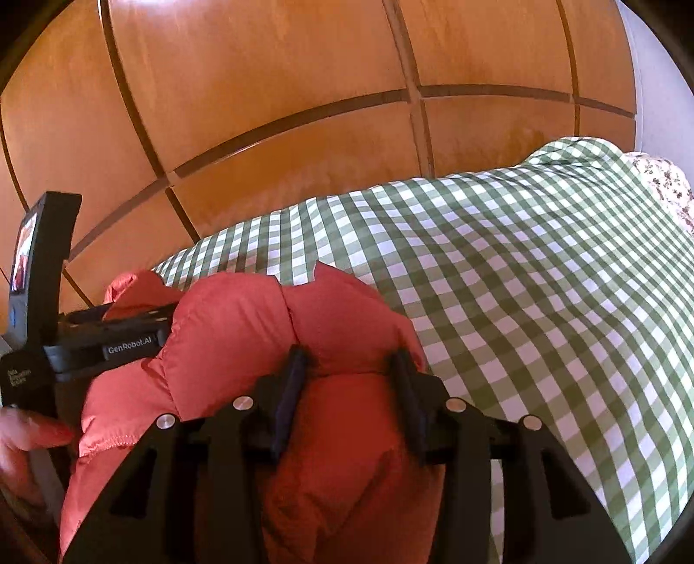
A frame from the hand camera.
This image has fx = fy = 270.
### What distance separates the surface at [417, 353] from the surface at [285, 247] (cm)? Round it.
25 cm

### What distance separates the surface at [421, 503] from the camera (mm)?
72 mm

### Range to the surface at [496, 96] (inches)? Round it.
12 in

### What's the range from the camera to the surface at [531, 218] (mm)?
278 mm

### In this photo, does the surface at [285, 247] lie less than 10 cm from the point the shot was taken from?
No

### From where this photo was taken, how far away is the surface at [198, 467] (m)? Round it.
0.06 m

